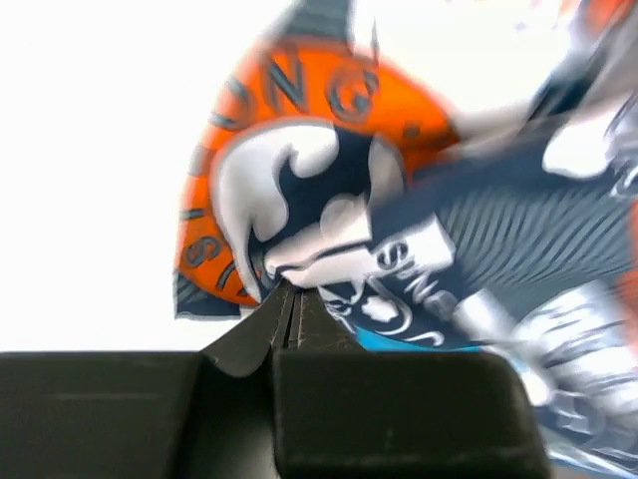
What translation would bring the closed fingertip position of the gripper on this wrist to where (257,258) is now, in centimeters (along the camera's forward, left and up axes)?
(2.4, 1.9, 1.0)

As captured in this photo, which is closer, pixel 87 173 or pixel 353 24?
pixel 353 24

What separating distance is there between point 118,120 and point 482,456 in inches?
6.93

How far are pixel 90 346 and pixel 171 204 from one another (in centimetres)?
11.5

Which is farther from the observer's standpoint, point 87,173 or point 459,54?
point 87,173

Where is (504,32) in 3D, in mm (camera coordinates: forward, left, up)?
(131, -66, 73)

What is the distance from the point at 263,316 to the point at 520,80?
12.1cm

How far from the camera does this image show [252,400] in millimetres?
49

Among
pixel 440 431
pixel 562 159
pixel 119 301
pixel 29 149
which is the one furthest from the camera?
pixel 119 301

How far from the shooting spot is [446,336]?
16.5 cm

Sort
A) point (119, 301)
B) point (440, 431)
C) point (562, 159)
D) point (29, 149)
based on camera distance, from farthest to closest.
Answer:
point (119, 301), point (29, 149), point (562, 159), point (440, 431)

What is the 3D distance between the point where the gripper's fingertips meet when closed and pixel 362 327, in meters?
0.03

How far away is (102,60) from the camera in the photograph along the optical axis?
148 mm

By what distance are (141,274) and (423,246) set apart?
0.479 feet

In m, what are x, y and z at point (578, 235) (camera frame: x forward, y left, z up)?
(0.144, -0.099, 0.004)

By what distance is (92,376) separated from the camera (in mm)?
32

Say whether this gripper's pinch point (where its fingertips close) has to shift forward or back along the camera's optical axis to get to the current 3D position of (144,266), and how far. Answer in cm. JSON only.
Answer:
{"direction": "forward", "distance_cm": 5.4}

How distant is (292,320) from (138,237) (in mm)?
126

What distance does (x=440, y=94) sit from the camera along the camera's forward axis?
0.14m

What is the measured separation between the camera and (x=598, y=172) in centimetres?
13.3

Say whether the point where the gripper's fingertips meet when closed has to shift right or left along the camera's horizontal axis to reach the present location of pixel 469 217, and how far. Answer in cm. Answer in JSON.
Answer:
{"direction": "right", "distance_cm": 6.3}

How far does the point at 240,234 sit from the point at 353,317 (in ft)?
0.20

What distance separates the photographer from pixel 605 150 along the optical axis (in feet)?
0.42

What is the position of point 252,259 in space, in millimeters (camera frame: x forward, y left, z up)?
(175, 27, -7)

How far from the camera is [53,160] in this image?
0.548 ft

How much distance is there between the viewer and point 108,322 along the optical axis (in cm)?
22.2

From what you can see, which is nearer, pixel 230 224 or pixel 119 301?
pixel 230 224
